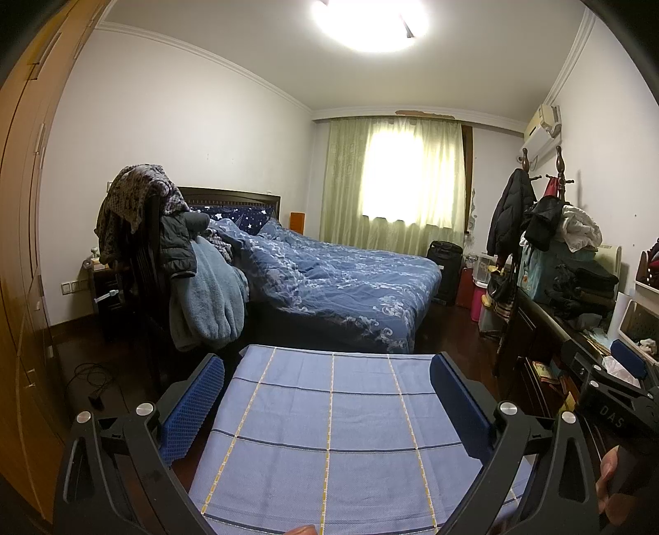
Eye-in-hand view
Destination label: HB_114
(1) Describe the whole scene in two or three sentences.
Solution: A wide-angle view shows a lived-in bedroom with a bed in blue patterned bedding, a curtained window and a chair piled with clothes. In the foreground, a flat surface covered in blue checked fabric sits between two dark gripper arms with blue pads. On the right are a coat stand hung with dark garments and a cluttered dark desk, and tall wooden cabinet doors line the left edge.
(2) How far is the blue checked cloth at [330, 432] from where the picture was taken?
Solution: Around 0.40 m
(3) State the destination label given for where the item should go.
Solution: HB_114
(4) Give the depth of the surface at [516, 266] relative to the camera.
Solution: Around 1.53 m
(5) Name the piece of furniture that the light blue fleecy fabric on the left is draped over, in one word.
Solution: Chair
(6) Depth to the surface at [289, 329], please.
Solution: Around 0.93 m
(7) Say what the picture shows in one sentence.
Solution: The picture shows a cluttered bedroom seen past two gripper arms, with a checked cloth surface in front and a bed and bright window behind.
